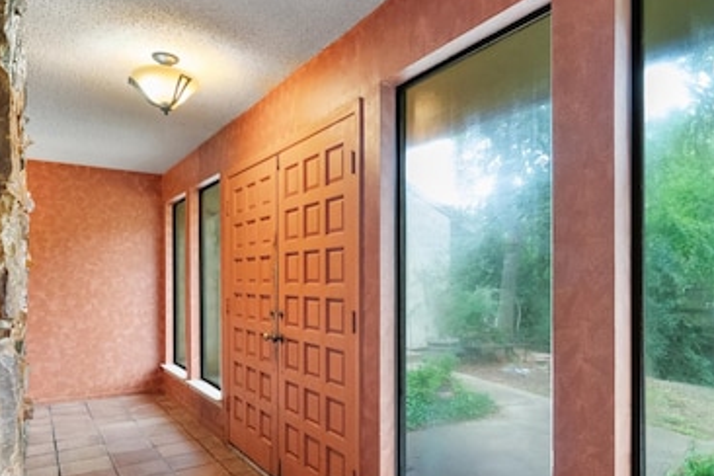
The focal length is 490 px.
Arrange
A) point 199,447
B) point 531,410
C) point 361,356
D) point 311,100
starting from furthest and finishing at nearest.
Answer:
1. point 199,447
2. point 311,100
3. point 361,356
4. point 531,410

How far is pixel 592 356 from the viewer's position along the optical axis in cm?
134

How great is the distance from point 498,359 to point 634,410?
1.86 feet

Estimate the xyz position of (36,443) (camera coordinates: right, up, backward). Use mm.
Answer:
(-2593, -1706, -4100)

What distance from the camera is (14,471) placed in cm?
133

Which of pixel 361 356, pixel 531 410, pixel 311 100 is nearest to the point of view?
pixel 531 410

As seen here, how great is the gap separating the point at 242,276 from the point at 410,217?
1.87 meters

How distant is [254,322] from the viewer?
354cm

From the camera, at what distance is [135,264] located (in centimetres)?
599

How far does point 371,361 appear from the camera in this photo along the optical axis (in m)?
2.26

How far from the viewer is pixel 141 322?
5.94 metres

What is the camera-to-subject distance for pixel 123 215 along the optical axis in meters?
5.97

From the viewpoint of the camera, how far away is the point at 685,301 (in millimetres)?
1275

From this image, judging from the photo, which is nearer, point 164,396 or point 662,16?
point 662,16

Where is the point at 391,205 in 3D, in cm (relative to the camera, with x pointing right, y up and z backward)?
(17, 14, -232)

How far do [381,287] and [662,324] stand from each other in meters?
1.22

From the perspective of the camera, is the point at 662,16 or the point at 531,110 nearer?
the point at 662,16

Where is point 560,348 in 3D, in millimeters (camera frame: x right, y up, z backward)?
(640, -347, -1438)

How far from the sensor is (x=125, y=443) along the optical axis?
13.4 feet

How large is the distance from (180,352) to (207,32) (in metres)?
4.08

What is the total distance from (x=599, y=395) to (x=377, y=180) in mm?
1381

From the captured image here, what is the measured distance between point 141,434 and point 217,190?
229 centimetres
